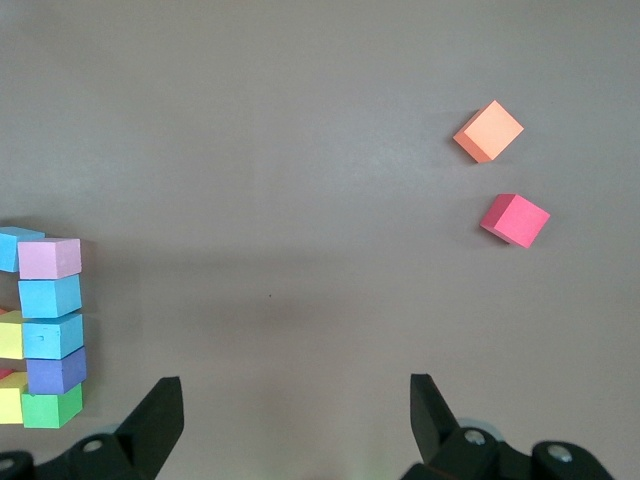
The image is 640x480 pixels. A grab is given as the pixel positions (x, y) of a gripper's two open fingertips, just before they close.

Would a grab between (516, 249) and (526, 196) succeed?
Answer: Yes

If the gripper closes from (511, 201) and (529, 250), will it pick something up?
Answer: No

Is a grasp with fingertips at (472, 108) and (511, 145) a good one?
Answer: Yes

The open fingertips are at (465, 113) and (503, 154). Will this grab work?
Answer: Yes

